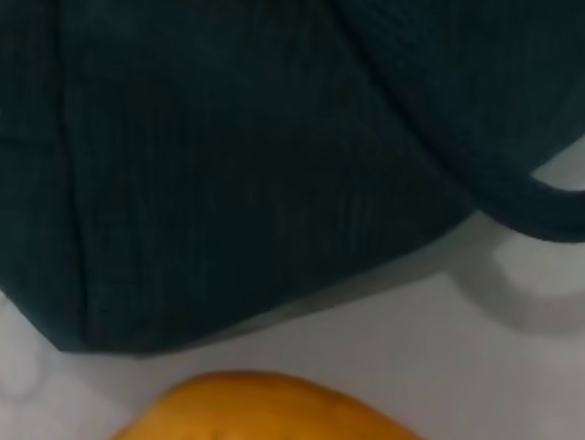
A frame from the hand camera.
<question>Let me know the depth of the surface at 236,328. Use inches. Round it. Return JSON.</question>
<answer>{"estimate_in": 10}</answer>
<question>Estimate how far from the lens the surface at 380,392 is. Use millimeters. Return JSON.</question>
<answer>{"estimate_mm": 245}</answer>
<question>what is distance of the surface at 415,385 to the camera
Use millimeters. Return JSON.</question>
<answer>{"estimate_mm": 244}</answer>
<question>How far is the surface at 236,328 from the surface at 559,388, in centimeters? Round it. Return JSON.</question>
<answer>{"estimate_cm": 8}</answer>
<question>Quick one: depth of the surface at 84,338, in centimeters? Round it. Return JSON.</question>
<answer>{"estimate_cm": 24}</answer>
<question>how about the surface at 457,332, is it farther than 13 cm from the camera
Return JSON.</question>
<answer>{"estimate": true}</answer>
